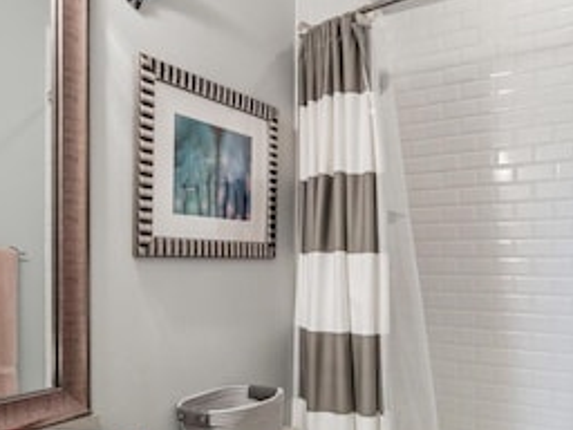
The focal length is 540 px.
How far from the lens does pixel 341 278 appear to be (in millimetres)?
1691

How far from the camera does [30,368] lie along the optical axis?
1079 millimetres

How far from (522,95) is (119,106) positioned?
1639 millimetres

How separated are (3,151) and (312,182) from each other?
3.18 feet

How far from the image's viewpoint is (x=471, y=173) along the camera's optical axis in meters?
2.29

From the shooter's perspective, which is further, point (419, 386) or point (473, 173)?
point (473, 173)

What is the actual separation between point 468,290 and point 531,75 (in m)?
0.91

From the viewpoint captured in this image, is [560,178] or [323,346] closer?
[323,346]

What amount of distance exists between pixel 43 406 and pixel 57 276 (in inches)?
10.6

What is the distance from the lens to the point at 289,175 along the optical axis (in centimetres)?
194

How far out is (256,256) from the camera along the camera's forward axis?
1733 mm

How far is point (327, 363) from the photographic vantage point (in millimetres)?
1661

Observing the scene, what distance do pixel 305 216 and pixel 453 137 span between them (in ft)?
3.03

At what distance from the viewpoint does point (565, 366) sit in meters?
2.04

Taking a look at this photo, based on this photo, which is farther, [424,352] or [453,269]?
[453,269]

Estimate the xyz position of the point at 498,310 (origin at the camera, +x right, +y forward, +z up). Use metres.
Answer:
(0.88, 2.19, -0.40)

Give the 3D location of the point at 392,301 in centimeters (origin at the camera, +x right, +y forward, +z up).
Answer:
(35, 174, -29)

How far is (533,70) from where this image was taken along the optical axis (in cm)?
220

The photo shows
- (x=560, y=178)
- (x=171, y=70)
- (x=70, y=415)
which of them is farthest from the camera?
(x=560, y=178)

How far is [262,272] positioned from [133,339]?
57 cm

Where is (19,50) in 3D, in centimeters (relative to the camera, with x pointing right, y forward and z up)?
(-54, 113, 33)

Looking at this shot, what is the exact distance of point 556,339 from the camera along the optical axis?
207 cm

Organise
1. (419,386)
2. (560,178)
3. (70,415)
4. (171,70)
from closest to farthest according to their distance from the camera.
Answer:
(70,415) → (171,70) → (419,386) → (560,178)
